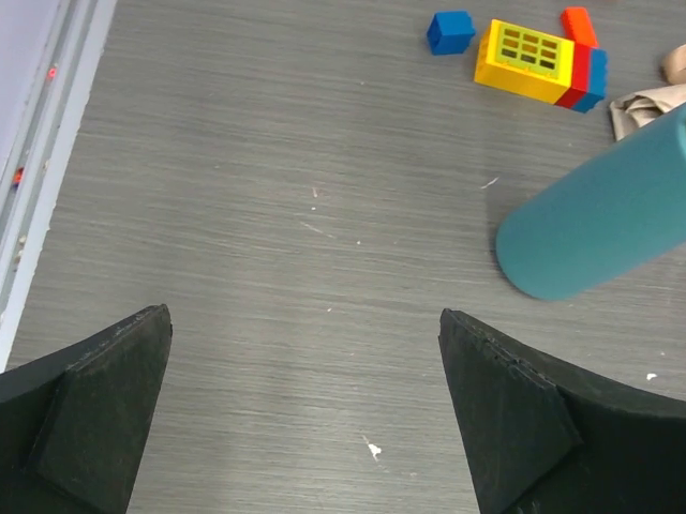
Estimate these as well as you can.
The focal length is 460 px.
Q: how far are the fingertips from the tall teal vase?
approx. 10.3 inches
